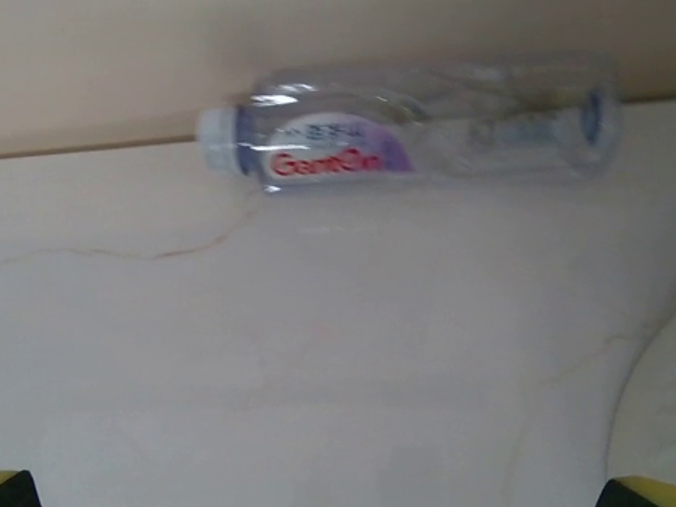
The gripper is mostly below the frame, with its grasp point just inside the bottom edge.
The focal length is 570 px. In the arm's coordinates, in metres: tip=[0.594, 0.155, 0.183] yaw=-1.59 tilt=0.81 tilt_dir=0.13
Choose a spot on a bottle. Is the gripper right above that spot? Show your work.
Bottle: at (460, 119)
Where the gripper would land: (369, 498)
Offset right in the image: about 0.043 m
Offset up in the image: about 0.148 m
Image right, in the arm's axes = (cos(yaw), sin(yaw)) = (cos(-1.59), sin(-1.59)) = (-0.019, -1.000)
Image up, in the arm's axes = (-sin(yaw), cos(yaw)) = (1.000, -0.019)
Move = offset right * image right + offset up * image up = 0.043 * (-0.019, -1.000) + 0.148 * (1.000, -0.019) = (0.147, -0.046) m
Goal = tip + move = (0.594, 0.155) + (0.147, -0.046) = (0.741, 0.109) m
Length of the move = sqrt(0.147^2 + (-0.046)^2) = 0.154 m
Lined up (within 0.02 m)? 0.154 >= 0.02, so no
